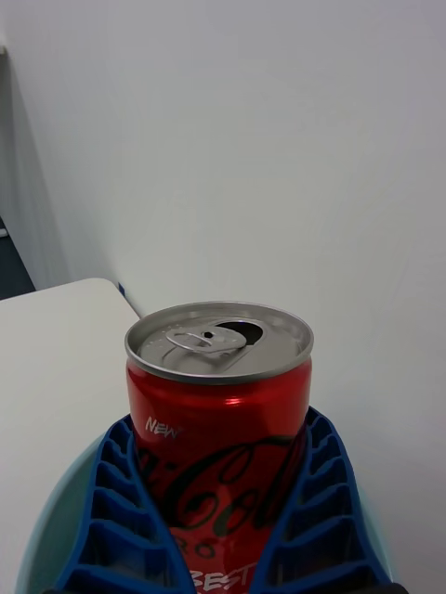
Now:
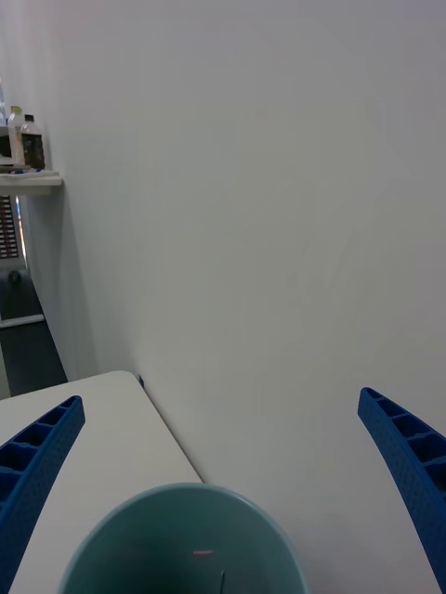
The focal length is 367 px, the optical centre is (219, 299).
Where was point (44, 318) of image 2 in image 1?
[7, 233]
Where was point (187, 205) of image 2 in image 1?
[176, 34]
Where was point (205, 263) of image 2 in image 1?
[203, 117]
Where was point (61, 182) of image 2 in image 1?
[4, 50]
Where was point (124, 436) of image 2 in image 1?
[105, 346]
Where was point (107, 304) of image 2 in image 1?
[74, 202]
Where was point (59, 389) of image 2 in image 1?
[25, 297]
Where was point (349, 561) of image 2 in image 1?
[385, 472]
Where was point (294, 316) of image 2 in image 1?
[339, 171]
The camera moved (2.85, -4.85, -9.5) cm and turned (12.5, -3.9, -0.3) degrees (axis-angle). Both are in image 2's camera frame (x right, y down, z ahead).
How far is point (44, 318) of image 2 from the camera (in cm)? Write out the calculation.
Same point in image 1: (7, 233)
Lens distortion: small
Without the rotation = (7, 233) rotated by (-12.5, 3.9, 0.3) degrees = (42, 314)
Shift in y = 314 - 318 = -4 px, too small to triangulate
Depth ≈ 250.3 cm
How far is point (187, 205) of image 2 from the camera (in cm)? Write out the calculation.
Same point in image 1: (176, 34)
Lens distortion: too large to triangulate
Depth ≈ 49.3 cm
